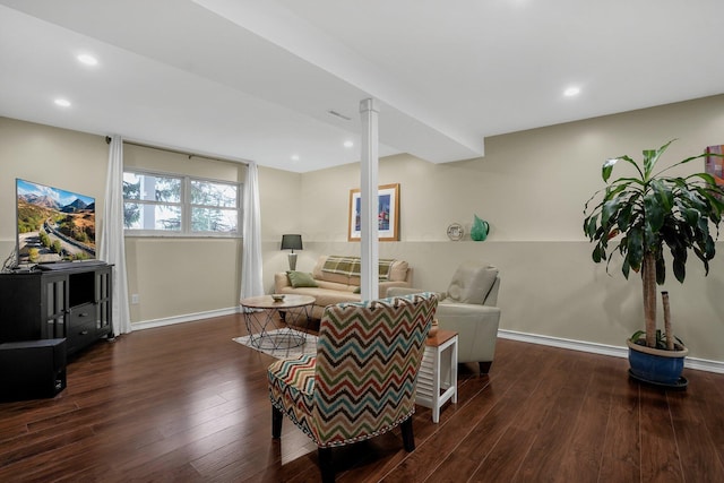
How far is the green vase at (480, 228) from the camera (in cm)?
434.8
